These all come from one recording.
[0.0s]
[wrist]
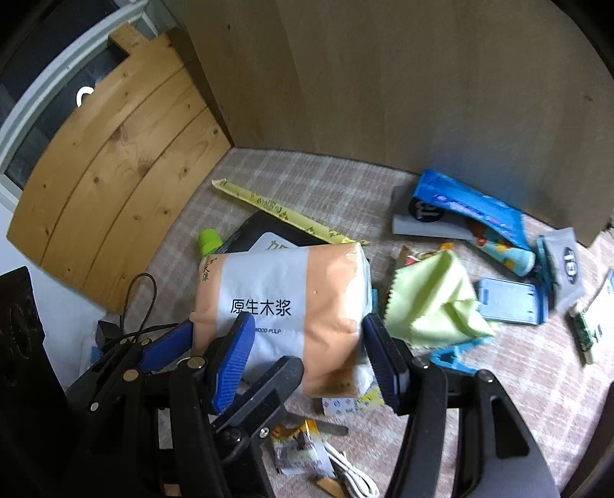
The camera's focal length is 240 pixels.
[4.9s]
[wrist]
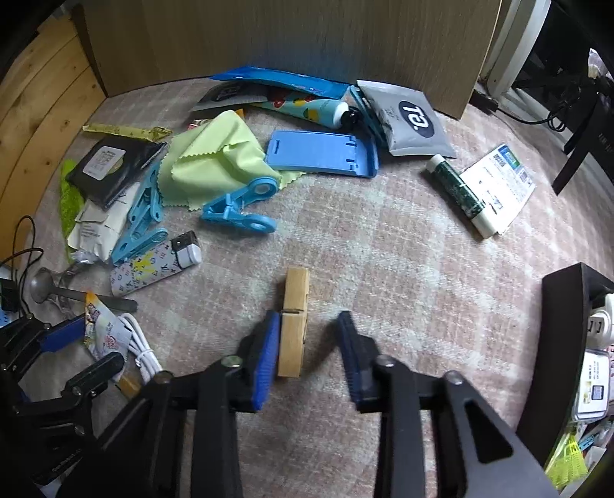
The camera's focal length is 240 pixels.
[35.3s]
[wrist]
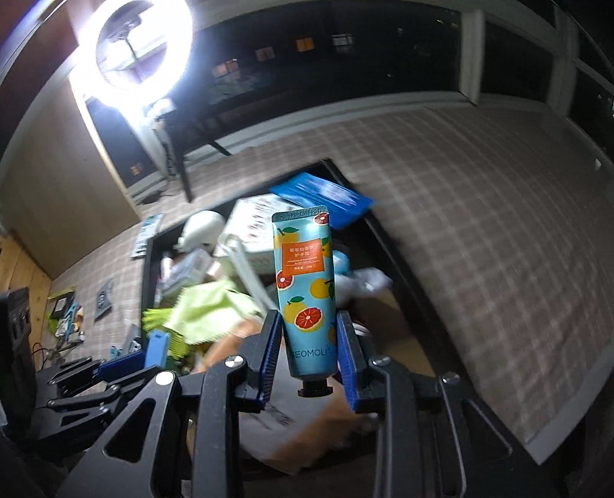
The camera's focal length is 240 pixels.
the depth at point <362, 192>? Point <362, 192> sits about 32.9 centimeters away.
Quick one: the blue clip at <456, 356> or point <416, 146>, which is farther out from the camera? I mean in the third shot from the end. Probably point <416, 146>.
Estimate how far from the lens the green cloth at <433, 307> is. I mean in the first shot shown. It's 14.0 centimeters away.
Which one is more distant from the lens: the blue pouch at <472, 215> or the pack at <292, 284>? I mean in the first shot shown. The blue pouch is deeper.
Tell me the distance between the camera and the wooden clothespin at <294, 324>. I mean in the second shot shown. That's 11.1 centimeters.
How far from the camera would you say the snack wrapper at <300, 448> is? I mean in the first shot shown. About 13.1 centimeters from the camera.
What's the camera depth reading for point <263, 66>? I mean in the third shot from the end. Roughly 20.5 centimeters.
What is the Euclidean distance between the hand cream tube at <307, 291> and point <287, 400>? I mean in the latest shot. Estimated: 7.1 centimeters.
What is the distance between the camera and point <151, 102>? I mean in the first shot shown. Its depth is about 23.8 centimeters.
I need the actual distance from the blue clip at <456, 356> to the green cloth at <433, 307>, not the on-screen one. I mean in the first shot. The distance is about 4.2 centimeters.
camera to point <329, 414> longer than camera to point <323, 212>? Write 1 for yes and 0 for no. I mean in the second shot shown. 0
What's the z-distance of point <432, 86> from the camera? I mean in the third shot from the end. It's about 13.8 centimeters away.
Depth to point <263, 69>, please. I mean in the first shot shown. Depth: 20.9 centimeters.
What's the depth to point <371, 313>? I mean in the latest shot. Point <371, 313> sits about 23.3 centimeters away.
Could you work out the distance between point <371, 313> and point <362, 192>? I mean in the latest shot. Close to 18.0 centimeters.
